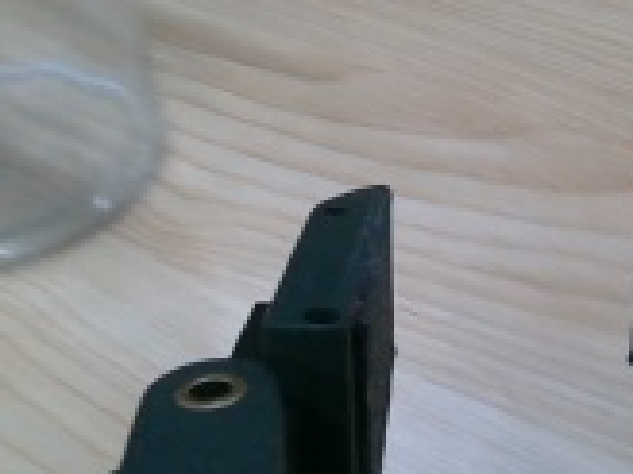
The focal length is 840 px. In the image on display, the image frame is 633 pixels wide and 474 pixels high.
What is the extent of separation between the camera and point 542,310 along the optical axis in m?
0.17

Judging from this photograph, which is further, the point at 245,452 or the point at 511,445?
the point at 511,445

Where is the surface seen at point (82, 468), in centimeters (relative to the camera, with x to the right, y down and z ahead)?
(-4.0, 4.1, 15.6)

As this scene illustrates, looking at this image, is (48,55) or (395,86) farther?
(395,86)

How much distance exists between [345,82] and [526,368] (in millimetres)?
103

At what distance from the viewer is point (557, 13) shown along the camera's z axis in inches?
9.79

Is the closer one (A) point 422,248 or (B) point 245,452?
(B) point 245,452

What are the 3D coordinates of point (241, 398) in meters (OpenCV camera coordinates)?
(-0.006, 0.014, 0.072)

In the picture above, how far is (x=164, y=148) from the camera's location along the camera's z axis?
212 millimetres

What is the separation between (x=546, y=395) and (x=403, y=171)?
70 mm

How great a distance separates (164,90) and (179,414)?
0.17 meters

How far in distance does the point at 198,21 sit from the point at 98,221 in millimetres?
88

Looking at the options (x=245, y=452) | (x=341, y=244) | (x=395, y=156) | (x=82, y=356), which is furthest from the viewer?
(x=395, y=156)

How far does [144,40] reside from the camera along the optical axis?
250 mm

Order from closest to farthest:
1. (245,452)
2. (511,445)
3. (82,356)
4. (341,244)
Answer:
(245,452)
(341,244)
(511,445)
(82,356)

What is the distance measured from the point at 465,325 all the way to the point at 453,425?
0.02 meters

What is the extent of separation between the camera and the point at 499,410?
0.15 metres

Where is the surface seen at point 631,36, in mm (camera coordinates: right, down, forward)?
(94, -60, 238)

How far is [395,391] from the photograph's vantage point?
0.16 meters

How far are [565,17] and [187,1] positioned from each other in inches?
4.55

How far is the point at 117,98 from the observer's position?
0.611ft

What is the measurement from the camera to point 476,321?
170 mm

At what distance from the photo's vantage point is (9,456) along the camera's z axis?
15.9 cm
